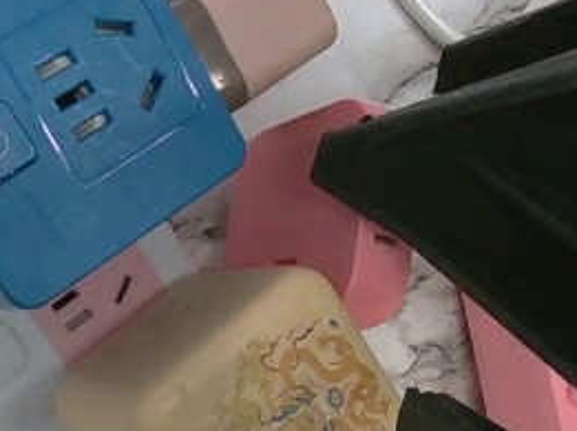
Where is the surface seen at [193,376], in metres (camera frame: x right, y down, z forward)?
(-0.019, 0.032, 0.170)

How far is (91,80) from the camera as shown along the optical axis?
0.536 feet

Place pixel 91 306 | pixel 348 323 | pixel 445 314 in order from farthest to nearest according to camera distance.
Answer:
pixel 445 314, pixel 91 306, pixel 348 323

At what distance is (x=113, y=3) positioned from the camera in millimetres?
167

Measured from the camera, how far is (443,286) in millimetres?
316

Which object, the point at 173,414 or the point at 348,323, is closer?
the point at 173,414

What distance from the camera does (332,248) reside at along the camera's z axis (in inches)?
8.13

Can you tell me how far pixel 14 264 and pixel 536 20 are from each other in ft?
0.481

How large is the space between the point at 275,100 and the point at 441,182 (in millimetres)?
115

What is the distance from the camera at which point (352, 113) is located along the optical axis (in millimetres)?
219

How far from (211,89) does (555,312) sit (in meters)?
0.081

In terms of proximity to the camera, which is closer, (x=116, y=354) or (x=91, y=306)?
(x=116, y=354)

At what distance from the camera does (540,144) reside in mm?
166

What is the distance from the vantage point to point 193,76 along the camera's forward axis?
0.175 meters

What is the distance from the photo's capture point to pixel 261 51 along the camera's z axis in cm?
19.9

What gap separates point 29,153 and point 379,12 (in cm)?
18.2

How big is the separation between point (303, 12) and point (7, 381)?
0.374 feet

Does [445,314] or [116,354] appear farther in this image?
[445,314]

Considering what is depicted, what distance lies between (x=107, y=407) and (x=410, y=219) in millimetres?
75

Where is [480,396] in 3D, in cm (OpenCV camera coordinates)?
(7.0, 6.7, 32.1)

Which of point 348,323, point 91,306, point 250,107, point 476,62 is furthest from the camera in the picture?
point 250,107

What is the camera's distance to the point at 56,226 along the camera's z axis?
0.157 metres

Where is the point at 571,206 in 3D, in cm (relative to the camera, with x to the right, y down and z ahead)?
(5.2, -0.1, 16.7)
